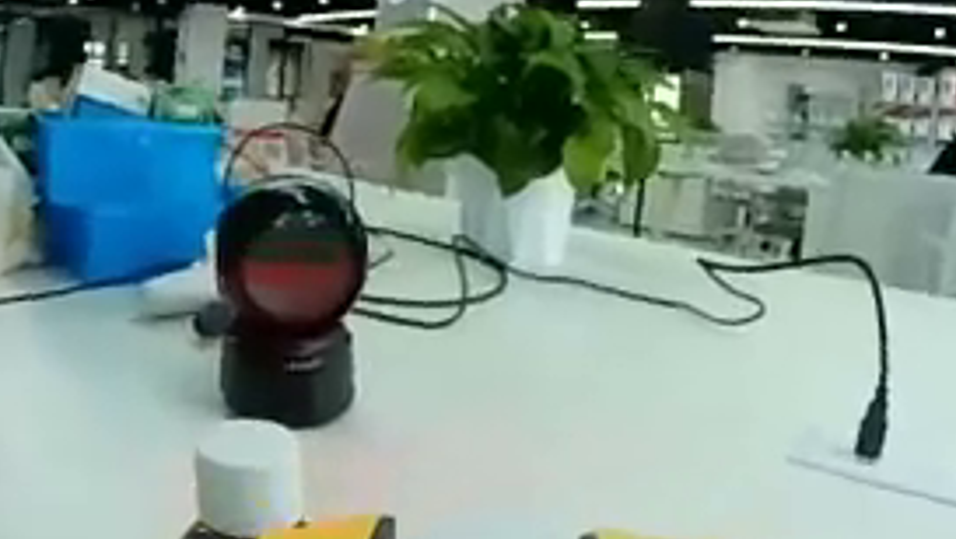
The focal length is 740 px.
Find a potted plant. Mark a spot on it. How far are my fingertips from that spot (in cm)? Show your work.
Where the fingertips would meet: pixel (577, 472), depth ≈ 12.8 cm
Potted plant: pixel (530, 113), depth ≈ 81.3 cm
Ahead = object depth - fingertip depth = 81.3 - 12.8 = 68.5 cm
Right of the fingertips ≈ 0.5 cm
Down from the fingertips ≈ -11.9 cm
Total distance = sqrt(ahead^2 + right^2 + down^2) = sqrt(68.5^2 + 0.5^2 + (-11.9)^2) = 69.5 cm
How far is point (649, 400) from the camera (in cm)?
48.2
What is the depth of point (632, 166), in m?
0.868
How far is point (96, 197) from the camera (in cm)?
57.5
